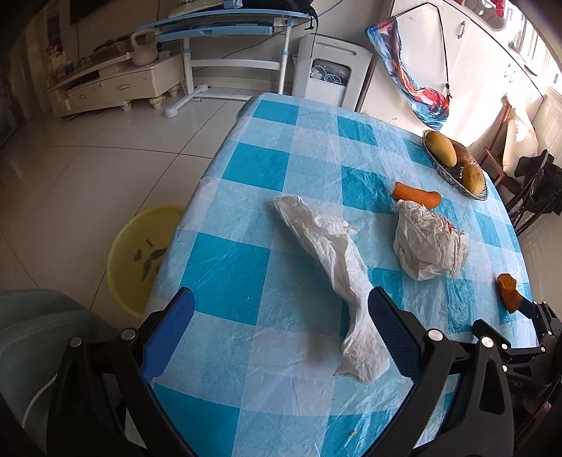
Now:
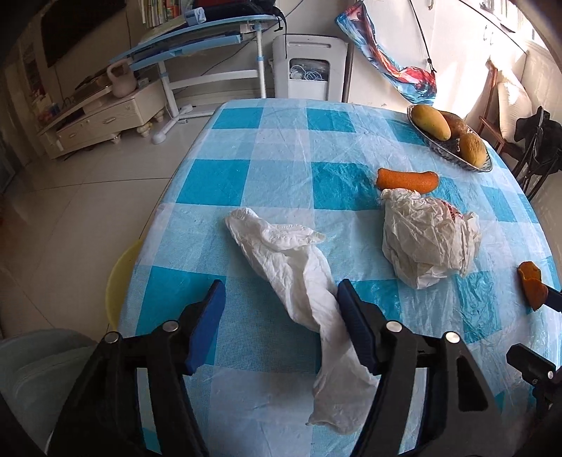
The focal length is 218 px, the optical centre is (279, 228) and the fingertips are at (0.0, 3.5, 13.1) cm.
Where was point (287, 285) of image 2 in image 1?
[332, 261]
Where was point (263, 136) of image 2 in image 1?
[300, 134]
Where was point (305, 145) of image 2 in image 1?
[336, 149]
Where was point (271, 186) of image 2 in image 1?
[308, 179]
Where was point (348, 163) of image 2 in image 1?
[370, 172]
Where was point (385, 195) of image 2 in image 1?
[400, 205]
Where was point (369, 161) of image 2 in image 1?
[387, 173]
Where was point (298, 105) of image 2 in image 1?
[329, 111]
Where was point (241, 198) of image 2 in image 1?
[283, 185]
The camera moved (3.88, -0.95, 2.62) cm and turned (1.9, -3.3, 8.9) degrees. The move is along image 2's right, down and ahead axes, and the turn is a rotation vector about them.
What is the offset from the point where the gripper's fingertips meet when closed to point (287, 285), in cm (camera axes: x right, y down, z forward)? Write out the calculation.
Same point in image 1: (332, 261)
Lens distortion: small
With the camera's turn undone = (332, 261) rotated by (-1.9, 3.3, -8.9) degrees = (351, 259)
Parallax in x = 351 - 287 = 64 px
Pixels from centre = 351 - 279 = 72 px
Depth = (focal length × move right - pixels from centre × move ahead) / parallax = (218 × 3.88 - 72 × 2.62) / 64 = (845.84 - 188.64) / 64 = 657.2 / 64 = 10.3 cm
Right of the camera = (x - centre x) × depth / focal length = (287 - 279) × 10.3 / 218 = 0.4 cm
Down from the camera = (y - centre y) × depth / focal length = (285 - 228) × 10.3 / 218 = 2.7 cm
From the fingertips = (right, down, depth) - fingertips = (0.4, 2.7, 10.3) - (0.0, 3.5, 13.1) = (0.4, -0.8, -2.8) cm
Between the fingers? maybe
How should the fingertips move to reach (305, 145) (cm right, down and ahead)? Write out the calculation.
Same point in image 1: (336, 149)
Lens distortion: too large to triangulate
Depth by eye ≈ 20.6 cm
Right of the camera ≈ 2.6 cm
Down from the camera ≈ -8.3 cm
From the fingertips = (right, down, depth) - fingertips = (2.6, -8.3, 20.6) - (0.0, 3.5, 13.1) = (2.6, -11.8, 7.5) cm
Between the fingers? no
